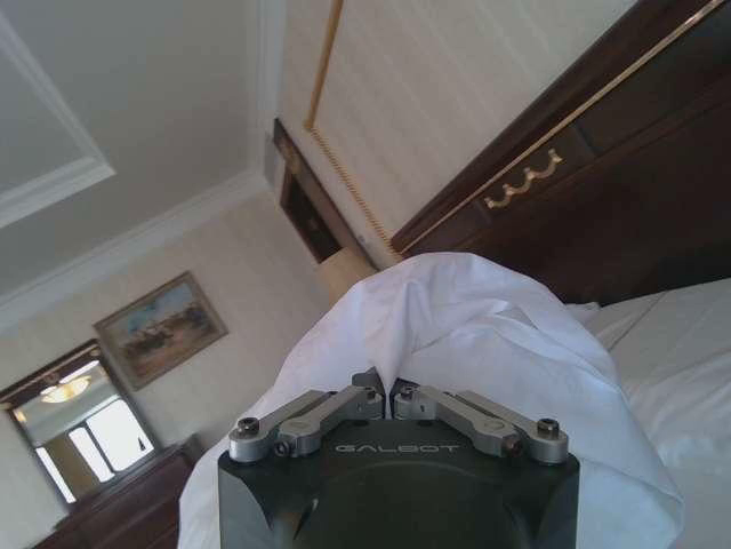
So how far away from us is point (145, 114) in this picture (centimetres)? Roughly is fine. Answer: Around 234 cm
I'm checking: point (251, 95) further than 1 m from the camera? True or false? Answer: True
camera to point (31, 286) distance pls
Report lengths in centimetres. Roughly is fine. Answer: Around 318 cm
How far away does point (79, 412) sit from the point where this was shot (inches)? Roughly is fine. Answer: Around 122 in
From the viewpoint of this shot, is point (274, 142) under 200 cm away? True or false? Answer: False
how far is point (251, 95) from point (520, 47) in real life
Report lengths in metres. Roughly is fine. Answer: Around 2.06 m
